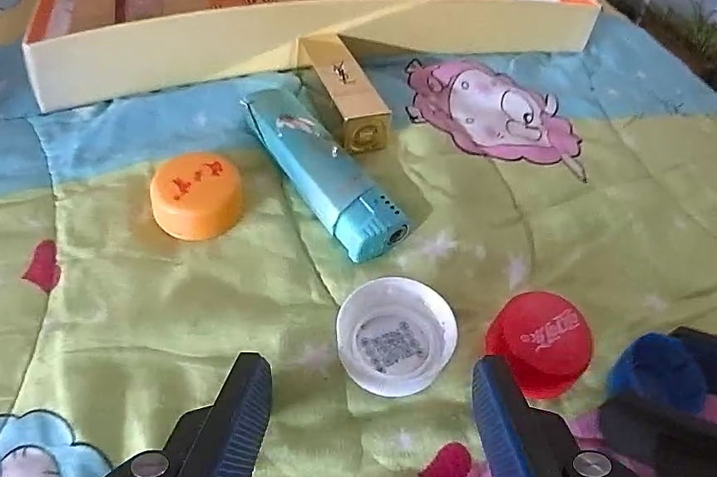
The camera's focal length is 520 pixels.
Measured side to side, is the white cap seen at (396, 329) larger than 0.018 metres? Yep
